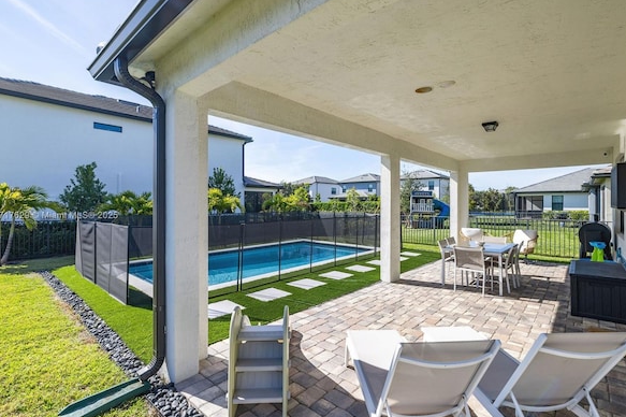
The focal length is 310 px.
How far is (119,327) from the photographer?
4640 millimetres

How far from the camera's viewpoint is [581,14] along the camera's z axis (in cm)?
245

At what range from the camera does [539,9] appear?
2375 mm

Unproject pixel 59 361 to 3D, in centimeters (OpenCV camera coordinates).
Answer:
(-294, 178, 365)

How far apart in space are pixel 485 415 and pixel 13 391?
440 centimetres

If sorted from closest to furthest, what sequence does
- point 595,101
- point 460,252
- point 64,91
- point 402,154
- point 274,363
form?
point 274,363, point 595,101, point 460,252, point 402,154, point 64,91

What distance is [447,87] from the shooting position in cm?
406

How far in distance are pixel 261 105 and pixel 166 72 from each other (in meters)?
1.24

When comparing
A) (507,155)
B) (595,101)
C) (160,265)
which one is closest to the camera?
(160,265)

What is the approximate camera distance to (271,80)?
382cm

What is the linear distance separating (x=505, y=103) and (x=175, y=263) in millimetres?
5099

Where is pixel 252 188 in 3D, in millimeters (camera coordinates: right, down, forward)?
(-4635, -1517, 24210)

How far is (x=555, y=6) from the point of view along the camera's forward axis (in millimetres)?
2343

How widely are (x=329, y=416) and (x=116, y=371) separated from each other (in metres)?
2.43

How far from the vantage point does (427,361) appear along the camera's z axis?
1.87m

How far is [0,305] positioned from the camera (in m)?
5.62

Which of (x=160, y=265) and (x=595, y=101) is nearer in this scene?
(x=160, y=265)

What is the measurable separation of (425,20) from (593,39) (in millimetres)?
1703

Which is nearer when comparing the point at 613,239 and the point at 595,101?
the point at 595,101

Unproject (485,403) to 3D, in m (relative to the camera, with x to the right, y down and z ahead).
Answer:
(1.23, 1.38, 2.10)

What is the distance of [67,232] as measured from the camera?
454 inches

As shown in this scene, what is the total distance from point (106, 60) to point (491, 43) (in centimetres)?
369

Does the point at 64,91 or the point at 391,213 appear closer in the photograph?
the point at 391,213
